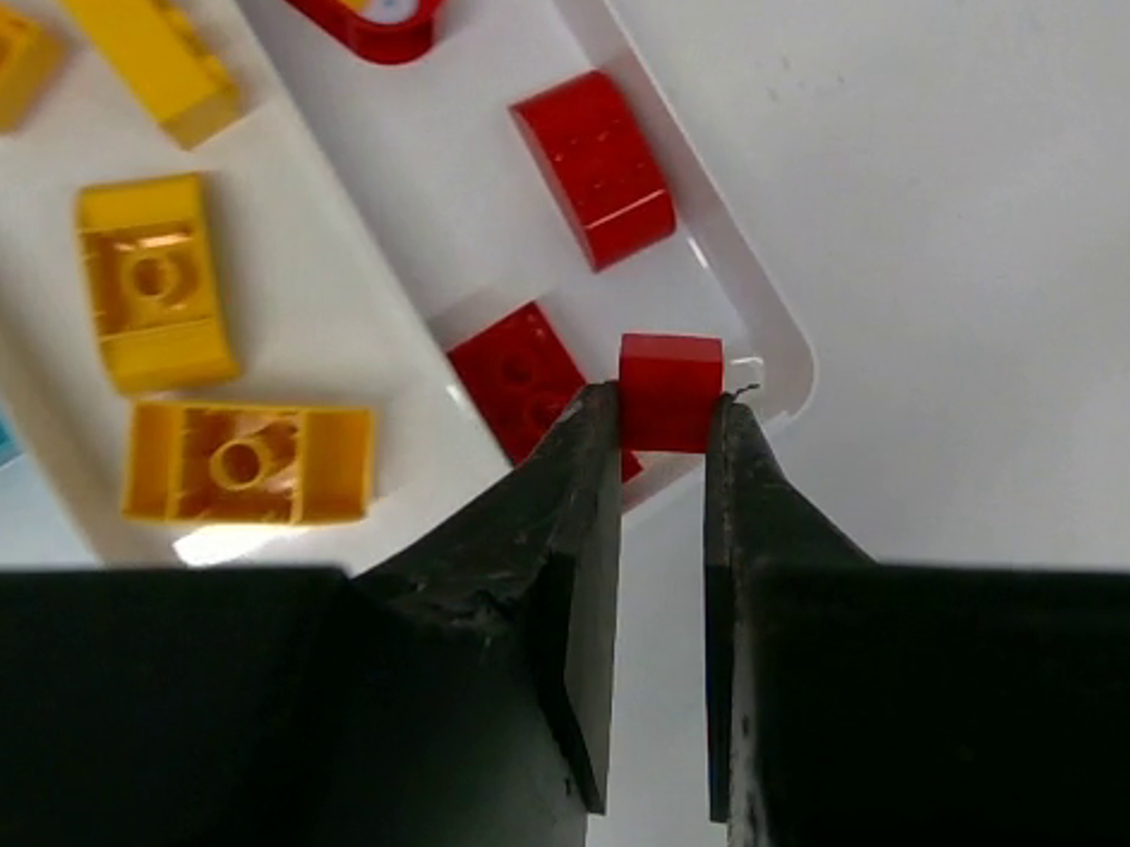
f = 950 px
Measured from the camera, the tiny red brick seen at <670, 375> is fifteen centimetres away.
